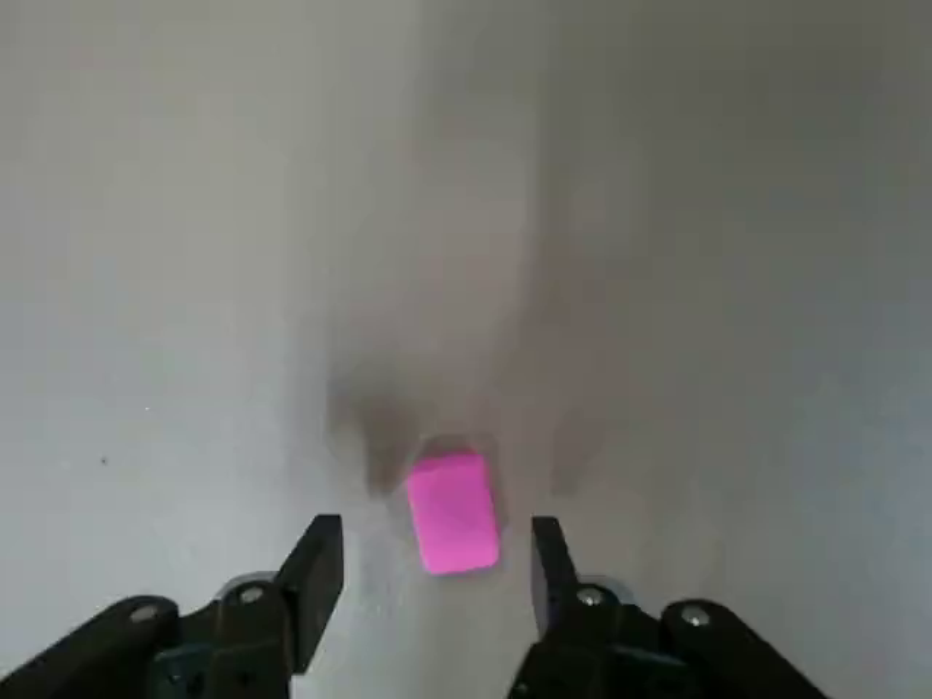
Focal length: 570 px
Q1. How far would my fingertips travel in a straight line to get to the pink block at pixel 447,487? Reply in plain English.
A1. Looks like 0.6 in.

